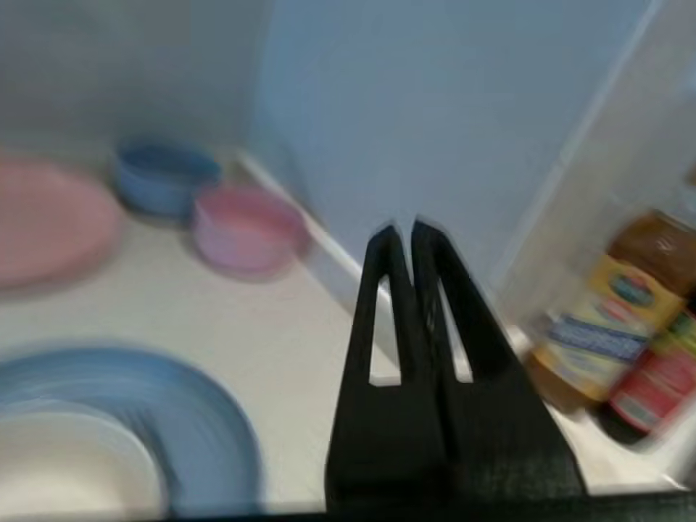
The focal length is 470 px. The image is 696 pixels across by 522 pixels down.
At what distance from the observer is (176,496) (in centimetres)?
26.5

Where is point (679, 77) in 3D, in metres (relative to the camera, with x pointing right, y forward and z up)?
(0.227, 0.307, 0.126)

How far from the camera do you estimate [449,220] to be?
366 millimetres

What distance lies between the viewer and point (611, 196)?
363 millimetres

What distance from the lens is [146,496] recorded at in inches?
9.71

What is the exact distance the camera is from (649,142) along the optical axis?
341 mm

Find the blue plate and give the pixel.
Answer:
(202, 413)

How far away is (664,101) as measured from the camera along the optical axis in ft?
1.032

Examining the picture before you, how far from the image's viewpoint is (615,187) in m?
0.358

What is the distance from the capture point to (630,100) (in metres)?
0.285
